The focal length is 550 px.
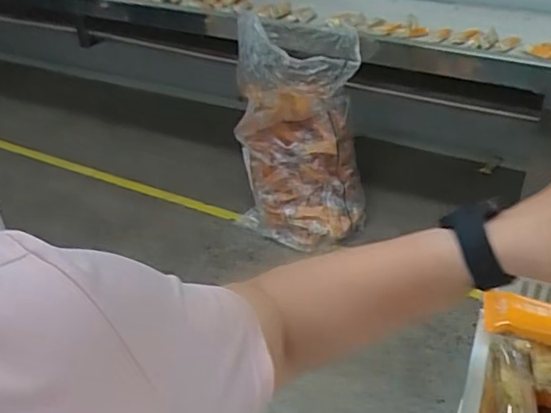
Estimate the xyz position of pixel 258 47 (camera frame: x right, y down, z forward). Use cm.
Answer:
(-4.8, -45.3, 157.9)

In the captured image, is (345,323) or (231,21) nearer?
(345,323)

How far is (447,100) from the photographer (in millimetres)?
1628

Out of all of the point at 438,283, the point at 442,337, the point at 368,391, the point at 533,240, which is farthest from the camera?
the point at 442,337

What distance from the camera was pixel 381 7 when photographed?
6.760 feet

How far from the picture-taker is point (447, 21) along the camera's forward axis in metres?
1.988

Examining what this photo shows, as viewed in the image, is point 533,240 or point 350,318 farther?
point 350,318

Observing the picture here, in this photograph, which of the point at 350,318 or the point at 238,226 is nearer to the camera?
the point at 350,318

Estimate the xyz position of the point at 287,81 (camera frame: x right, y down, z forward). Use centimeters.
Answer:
(3.5, -35.8, 158.1)

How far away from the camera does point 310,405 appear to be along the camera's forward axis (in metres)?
1.343

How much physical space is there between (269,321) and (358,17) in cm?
156.9

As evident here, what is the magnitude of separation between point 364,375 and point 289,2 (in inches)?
52.44

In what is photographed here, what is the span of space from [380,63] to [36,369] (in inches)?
60.90

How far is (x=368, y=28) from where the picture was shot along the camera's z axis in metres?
1.837

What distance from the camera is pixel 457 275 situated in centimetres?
35.3

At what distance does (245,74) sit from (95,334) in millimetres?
1548

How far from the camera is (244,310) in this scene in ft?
1.145

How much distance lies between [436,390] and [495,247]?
111.9 centimetres

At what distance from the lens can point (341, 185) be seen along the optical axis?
70.24 inches

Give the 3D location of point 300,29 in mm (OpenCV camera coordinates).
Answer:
(76, -535, 1671)

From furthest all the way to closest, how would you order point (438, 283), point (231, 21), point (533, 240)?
point (231, 21) > point (438, 283) > point (533, 240)

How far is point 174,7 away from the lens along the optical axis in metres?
1.942

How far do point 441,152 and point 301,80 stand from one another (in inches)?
38.59
